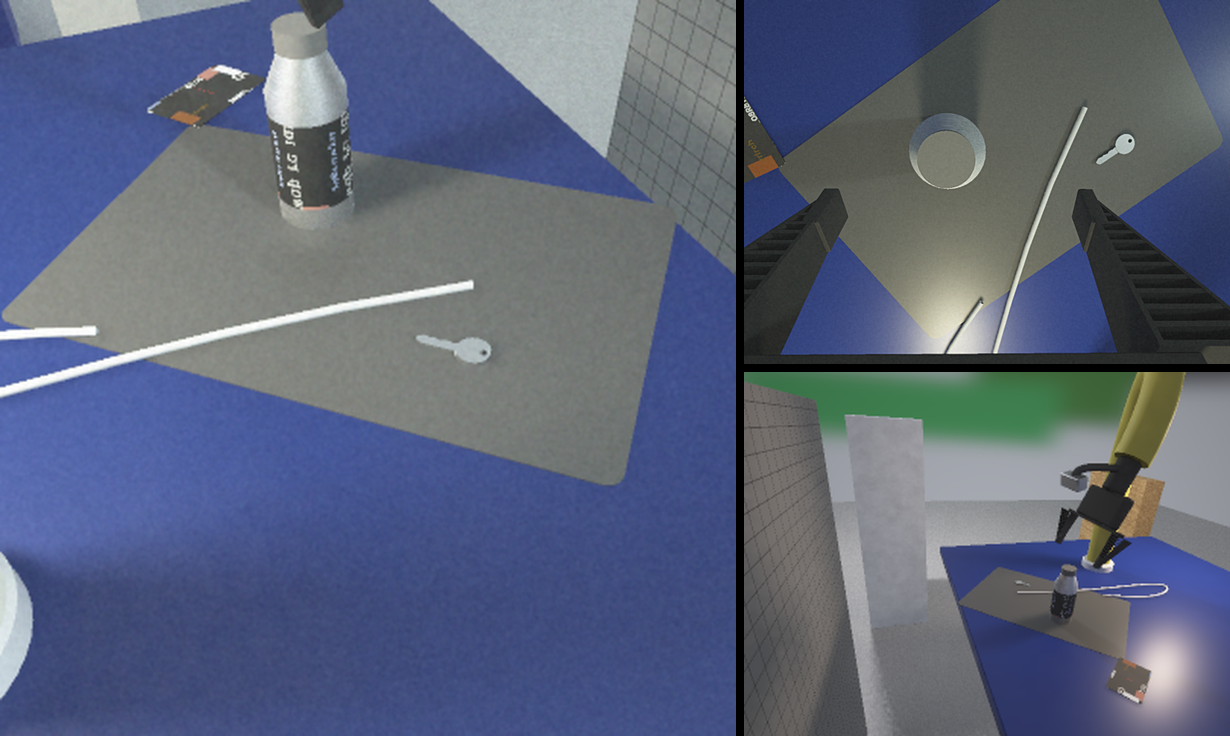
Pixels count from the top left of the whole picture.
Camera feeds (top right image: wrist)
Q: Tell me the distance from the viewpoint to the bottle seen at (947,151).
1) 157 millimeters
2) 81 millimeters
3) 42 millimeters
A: 1
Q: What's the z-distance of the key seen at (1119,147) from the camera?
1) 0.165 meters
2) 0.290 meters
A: 2
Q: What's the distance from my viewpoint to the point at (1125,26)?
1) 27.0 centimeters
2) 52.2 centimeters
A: 1
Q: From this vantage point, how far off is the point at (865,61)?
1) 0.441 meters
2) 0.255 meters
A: 2
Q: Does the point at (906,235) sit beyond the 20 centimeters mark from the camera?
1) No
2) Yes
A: 2
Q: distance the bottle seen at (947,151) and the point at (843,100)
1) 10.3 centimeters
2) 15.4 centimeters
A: 2
